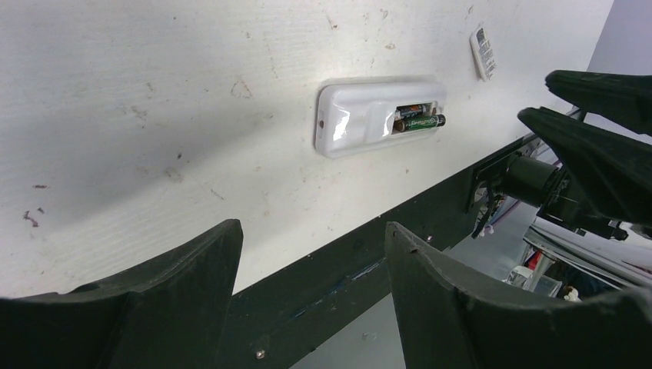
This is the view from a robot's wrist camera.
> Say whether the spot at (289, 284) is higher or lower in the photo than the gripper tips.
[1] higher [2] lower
[2] lower
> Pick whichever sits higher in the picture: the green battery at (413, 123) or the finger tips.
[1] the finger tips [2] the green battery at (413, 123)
[2] the green battery at (413, 123)
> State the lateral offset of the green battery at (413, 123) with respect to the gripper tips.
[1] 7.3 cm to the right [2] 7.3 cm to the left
[1] 7.3 cm to the right
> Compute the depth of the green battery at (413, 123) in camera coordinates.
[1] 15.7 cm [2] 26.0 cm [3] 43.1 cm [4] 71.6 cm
[2] 26.0 cm
